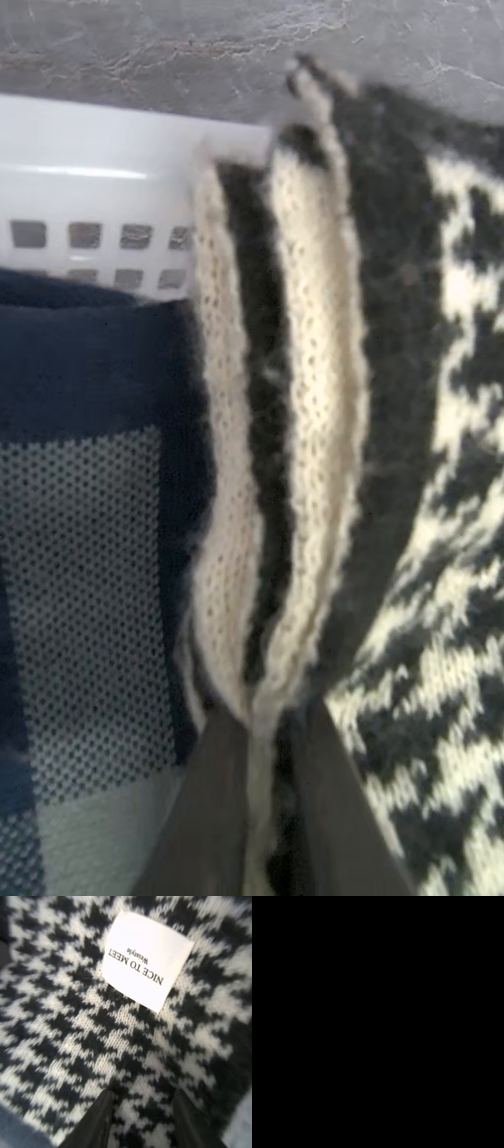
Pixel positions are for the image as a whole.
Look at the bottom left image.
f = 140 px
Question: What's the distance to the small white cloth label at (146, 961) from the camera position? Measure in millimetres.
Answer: ~81 millimetres.

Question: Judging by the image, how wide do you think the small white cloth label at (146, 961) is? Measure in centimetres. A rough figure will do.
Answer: ~5 centimetres.

